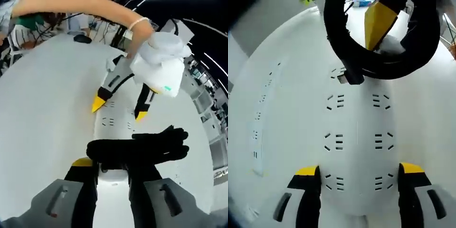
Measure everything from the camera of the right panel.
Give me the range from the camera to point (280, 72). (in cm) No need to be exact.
20
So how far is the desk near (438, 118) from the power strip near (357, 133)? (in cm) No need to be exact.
14
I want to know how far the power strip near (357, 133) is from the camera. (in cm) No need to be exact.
10
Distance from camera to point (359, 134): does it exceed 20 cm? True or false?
false
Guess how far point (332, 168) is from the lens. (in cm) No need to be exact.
10
